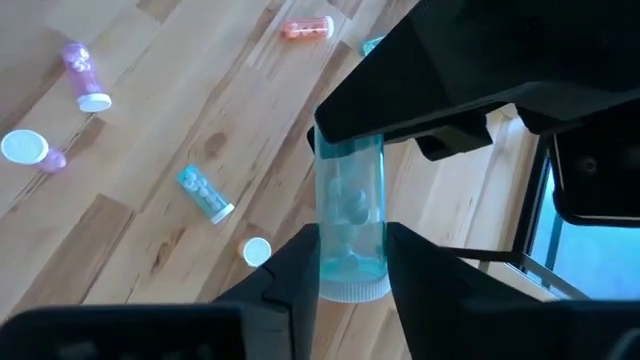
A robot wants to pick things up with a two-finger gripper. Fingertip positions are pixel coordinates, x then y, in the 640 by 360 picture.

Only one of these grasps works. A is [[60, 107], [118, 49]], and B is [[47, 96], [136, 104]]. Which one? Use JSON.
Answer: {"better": "B", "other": "slips"}

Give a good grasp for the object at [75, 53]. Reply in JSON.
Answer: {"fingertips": [[71, 39], [109, 114]]}

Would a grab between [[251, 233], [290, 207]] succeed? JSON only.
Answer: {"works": false, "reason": "finger_hits_object"}

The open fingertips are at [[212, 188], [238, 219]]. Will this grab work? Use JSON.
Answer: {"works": false, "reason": "misses"}

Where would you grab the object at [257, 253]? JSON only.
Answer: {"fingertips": [[236, 232], [260, 263]]}

